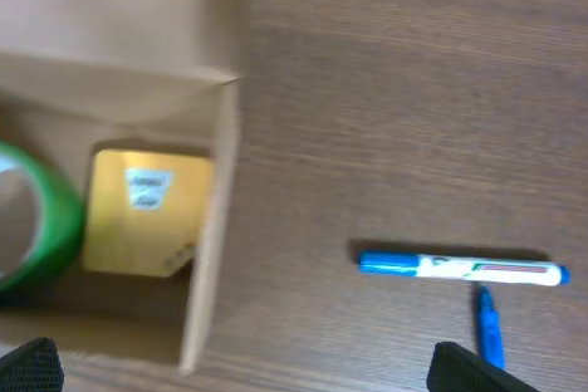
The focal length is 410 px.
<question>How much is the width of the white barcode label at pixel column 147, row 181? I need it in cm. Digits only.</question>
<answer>2.6</answer>
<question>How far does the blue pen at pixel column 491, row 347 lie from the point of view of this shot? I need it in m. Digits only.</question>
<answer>0.270</answer>
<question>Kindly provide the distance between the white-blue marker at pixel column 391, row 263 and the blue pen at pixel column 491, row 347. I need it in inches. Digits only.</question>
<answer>3.5</answer>
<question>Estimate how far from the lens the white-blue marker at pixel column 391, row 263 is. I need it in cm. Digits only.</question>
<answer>26.8</answer>
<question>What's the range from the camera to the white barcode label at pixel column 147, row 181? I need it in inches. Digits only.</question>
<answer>10.5</answer>
